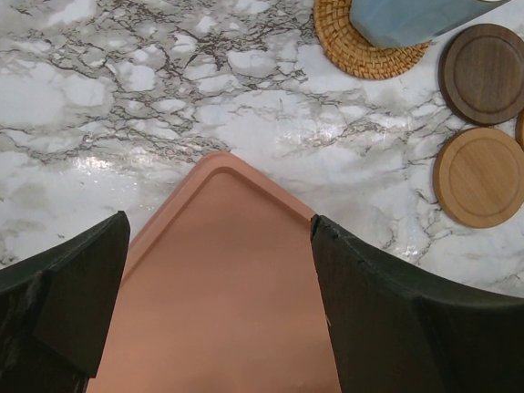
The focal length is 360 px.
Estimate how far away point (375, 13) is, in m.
0.250
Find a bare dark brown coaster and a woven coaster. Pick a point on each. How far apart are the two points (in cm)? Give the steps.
Bare dark brown coaster: at (482, 60), depth ≈ 31.3 cm
Woven coaster: at (364, 60), depth ≈ 30.1 cm
Gap across the image ≈ 10.9 cm
Depth gap = 31.3 - 30.1 = 1.2 cm
Total distance = sqrt(gap across the image^2 + depth gap^2) = sqrt(10.9^2 + 1.2^2) = 11.0 cm
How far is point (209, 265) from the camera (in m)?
0.279
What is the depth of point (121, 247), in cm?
14.0
